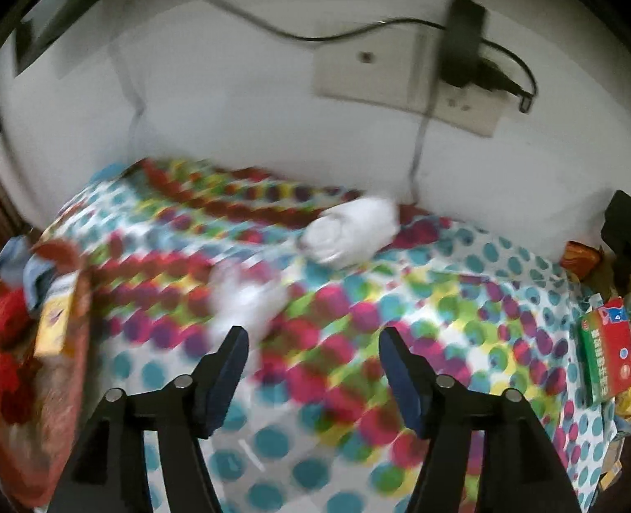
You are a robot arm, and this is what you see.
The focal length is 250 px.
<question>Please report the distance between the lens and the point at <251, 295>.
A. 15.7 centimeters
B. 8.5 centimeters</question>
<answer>A.</answer>
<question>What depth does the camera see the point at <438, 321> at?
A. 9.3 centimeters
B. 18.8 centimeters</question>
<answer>B.</answer>
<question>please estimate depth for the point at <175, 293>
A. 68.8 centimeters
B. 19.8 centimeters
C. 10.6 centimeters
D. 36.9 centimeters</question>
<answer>B.</answer>
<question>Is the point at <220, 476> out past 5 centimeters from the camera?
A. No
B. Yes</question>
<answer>B.</answer>
